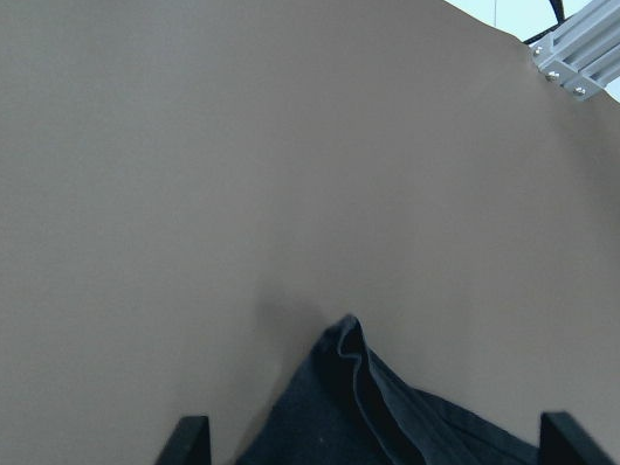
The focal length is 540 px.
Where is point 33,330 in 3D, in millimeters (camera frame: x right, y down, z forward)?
(-123, 44, 248)

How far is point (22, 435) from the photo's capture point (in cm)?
23.0

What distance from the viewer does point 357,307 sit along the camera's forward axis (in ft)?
1.06

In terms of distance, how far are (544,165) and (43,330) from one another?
1.289ft

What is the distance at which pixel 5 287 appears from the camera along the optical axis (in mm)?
250

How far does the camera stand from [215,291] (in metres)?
0.29

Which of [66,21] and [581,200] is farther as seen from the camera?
[581,200]

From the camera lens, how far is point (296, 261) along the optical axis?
319 mm

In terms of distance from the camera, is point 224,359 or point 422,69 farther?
point 422,69

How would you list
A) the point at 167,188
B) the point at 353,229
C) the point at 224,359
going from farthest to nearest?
1. the point at 353,229
2. the point at 167,188
3. the point at 224,359

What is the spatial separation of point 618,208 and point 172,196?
395mm

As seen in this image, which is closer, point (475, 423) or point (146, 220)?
point (146, 220)

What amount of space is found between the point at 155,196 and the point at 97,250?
4.3cm

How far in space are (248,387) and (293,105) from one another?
0.19m

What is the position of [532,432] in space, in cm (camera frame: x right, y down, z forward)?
(14.1, 12.7, 34.0)

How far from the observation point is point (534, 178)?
44.4cm

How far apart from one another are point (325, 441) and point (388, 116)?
0.23 meters

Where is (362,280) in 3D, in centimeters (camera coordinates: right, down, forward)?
(3.2, 3.0, 33.3)

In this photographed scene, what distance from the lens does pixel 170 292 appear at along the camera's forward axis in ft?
0.92

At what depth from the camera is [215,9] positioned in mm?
365

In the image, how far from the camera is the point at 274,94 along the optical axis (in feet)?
1.18

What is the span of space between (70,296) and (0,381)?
0.05 meters

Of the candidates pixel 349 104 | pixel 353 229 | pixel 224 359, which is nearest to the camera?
pixel 224 359
